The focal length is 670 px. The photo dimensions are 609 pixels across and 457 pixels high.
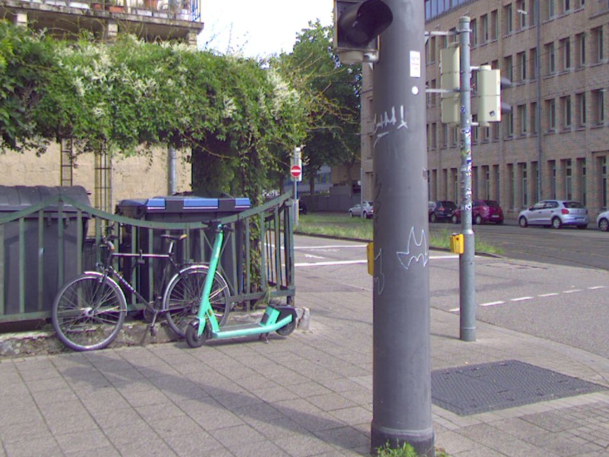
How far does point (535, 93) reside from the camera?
42.7 metres

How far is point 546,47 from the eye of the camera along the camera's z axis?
4169cm

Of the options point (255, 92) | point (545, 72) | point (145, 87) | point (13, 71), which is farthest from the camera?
point (545, 72)

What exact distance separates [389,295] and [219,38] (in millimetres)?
5005

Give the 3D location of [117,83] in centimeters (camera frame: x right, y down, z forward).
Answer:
(-194, -144, 675)

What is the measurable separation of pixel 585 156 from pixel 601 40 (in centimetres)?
615

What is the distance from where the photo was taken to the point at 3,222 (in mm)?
5768

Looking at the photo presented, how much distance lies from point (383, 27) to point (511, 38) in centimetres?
4407

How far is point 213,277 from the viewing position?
20.9 feet

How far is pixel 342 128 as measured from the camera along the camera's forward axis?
7017 cm

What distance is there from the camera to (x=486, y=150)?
4739 centimetres

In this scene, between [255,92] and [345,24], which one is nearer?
[345,24]

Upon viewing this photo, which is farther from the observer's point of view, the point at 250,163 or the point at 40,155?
the point at 40,155

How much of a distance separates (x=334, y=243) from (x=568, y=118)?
23.9m

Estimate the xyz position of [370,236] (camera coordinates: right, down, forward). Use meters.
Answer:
(2.36, 0.27, 25.20)

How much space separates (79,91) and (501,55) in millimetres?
42846

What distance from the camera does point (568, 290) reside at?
37.6 feet

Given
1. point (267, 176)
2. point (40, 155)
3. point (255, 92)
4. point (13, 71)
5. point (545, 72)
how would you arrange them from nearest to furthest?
point (13, 71) → point (255, 92) → point (267, 176) → point (40, 155) → point (545, 72)

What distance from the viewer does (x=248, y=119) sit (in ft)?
24.1

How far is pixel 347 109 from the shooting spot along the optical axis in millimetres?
67053

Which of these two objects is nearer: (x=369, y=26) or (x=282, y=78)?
(x=369, y=26)

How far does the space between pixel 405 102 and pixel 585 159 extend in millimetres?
39030

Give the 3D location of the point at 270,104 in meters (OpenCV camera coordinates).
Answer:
(-0.39, -1.33, 7.46)
